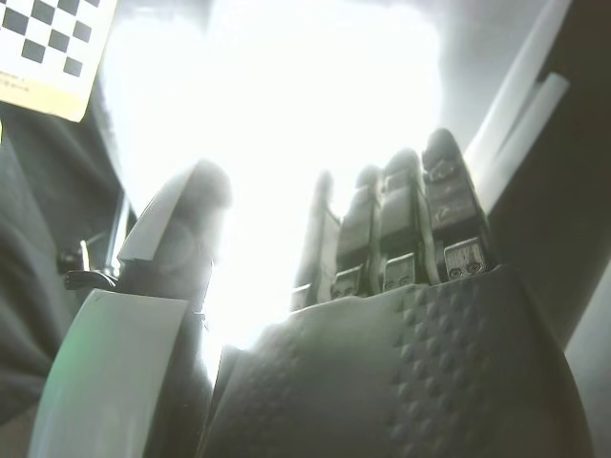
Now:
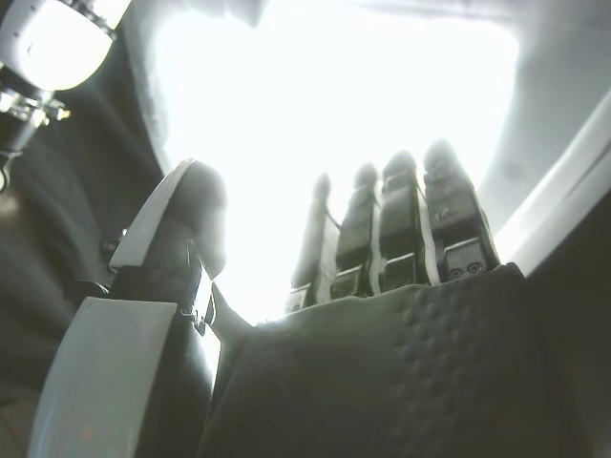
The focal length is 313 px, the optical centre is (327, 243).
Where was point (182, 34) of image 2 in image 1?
[137, 47]
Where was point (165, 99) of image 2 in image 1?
[122, 111]
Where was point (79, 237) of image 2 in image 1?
[35, 255]
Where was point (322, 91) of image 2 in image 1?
[272, 94]
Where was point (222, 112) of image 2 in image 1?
[179, 120]
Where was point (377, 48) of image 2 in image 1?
[318, 51]
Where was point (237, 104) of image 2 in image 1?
[193, 111]
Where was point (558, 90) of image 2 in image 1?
[476, 79]
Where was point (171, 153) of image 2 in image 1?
[130, 164]
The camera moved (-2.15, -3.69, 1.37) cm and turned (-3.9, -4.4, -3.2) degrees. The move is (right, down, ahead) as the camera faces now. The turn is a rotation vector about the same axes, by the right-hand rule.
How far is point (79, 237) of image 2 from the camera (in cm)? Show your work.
In image 1: (35, 255)
Lens distortion: small
Corrected for the turn = (35, 255) rotated by (3.9, 4.4, 3.2) degrees = (77, 219)
Disparity in y = 219 − 237 = -18 px
Pixels from centre = 219 − 243 = -24 px
Depth = (focal length × move down − pixels from centre × move ahead) ÷ disparity = (313 × (-3.69) − (-24) × 1.37) ÷ (-18) = (-1154.97 − (-32.88)) ÷ (-18) = -1122.09 ÷ (-18) = 62.3 cm
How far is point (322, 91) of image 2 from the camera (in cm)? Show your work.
In image 1: (272, 94)
Lens distortion: small
Corrected for the turn = (272, 94) rotated by (3.9, 4.4, 3.2) degrees = (304, 66)
Disparity in y = 66 − 91 = -25 px
Pixels from centre = 66 − 243 = -177 px
Depth = (focal length × move down − pixels from centre × move ahead) ÷ disparity = (313 × (-3.69) − (-177) × 1.37) ÷ (-25) = (-1154.97 − (-242.49)) ÷ (-25) = -912.48 ÷ (-25) = 36.5 cm
